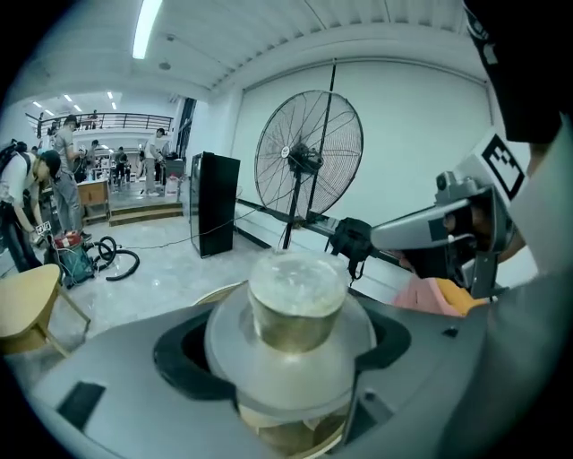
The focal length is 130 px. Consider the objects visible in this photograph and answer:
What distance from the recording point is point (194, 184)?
3.884 ft

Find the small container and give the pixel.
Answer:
(296, 299)

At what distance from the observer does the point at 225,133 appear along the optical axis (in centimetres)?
202.2

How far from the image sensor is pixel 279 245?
66.76 inches

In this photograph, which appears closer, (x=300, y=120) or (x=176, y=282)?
(x=300, y=120)

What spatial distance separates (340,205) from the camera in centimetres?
138.1

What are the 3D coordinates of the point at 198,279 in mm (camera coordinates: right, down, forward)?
(-810, 442, 1074)

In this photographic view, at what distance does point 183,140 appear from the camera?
4435 millimetres

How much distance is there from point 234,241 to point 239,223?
0.38m

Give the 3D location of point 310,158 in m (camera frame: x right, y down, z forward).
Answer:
(0.140, -0.436, 0.745)

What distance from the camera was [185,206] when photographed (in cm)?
226.6

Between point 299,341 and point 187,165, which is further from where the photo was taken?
point 187,165

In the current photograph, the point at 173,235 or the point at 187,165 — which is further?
the point at 187,165

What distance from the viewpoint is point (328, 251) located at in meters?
1.36

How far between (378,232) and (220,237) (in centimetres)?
159.3

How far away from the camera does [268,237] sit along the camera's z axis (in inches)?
71.10

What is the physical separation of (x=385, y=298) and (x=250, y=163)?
8.305ft

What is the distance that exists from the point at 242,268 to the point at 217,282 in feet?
1.06
